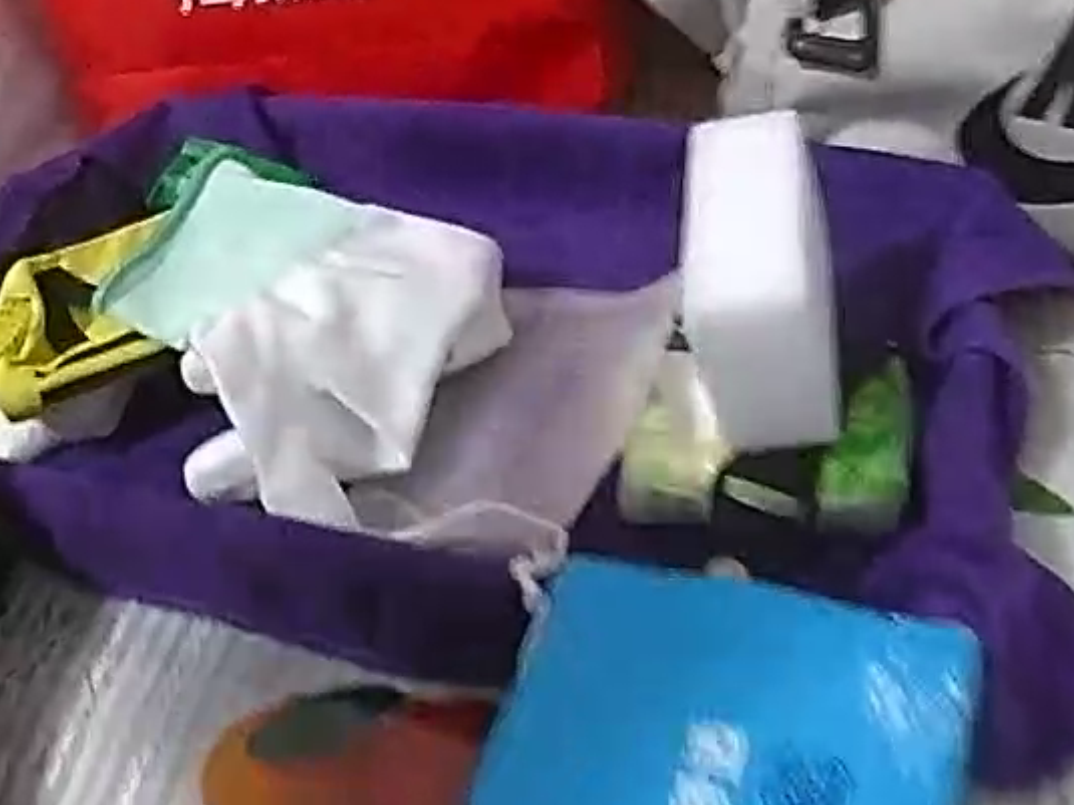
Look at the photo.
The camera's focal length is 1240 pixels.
Operator: Checking: how far is the white foam block from my camera right now? Reply in plain English.
Robot: 280mm or so.
Operator: What would you say the width of the white foam block is? Reply in plain English.
Robot: 35mm wide.
